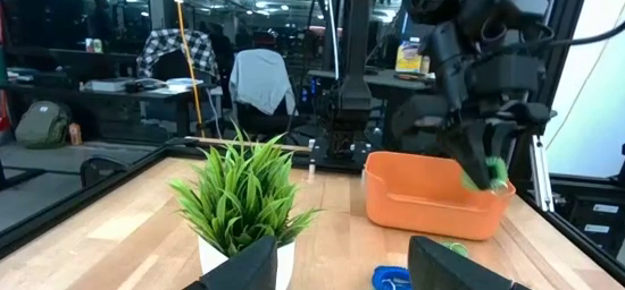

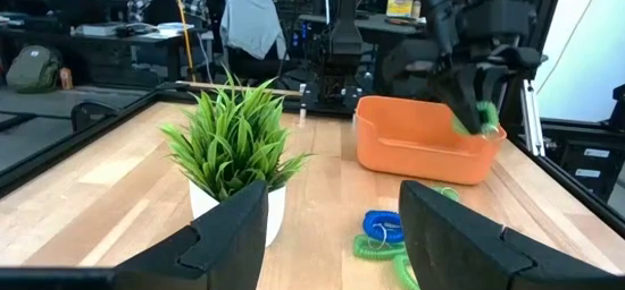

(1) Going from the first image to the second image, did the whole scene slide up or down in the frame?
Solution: Up
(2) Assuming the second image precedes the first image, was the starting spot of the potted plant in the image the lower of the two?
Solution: No
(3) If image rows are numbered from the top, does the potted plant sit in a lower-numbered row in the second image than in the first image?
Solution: Yes
